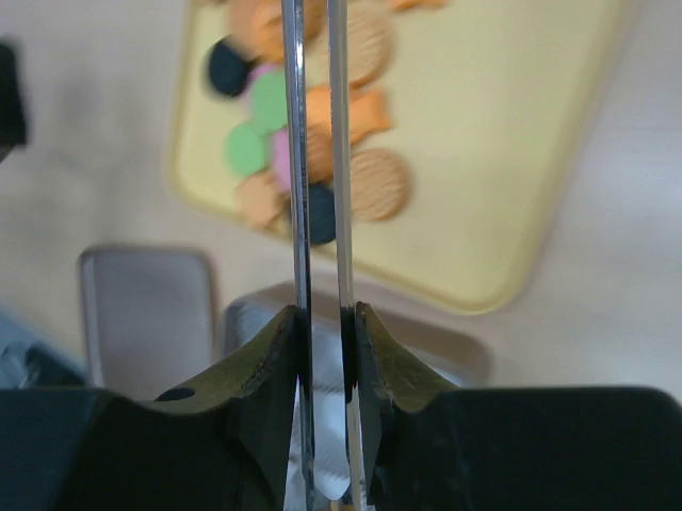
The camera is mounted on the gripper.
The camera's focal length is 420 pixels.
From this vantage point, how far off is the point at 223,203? 14.1 inches
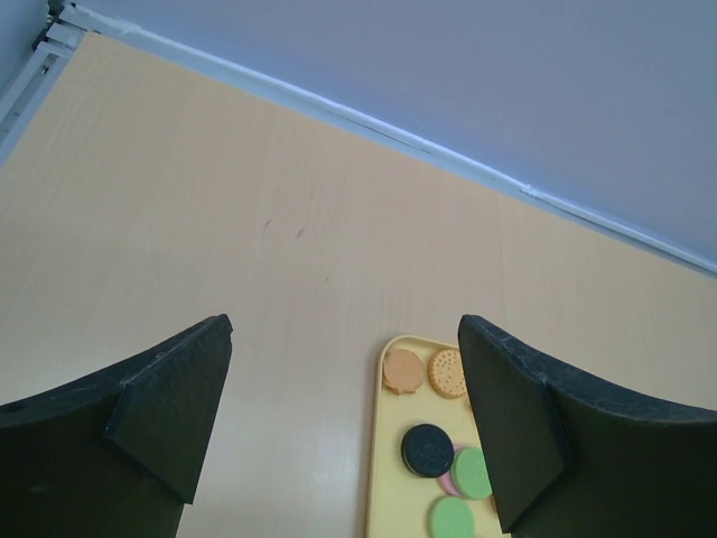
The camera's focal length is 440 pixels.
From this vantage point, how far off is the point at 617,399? 3.0 inches
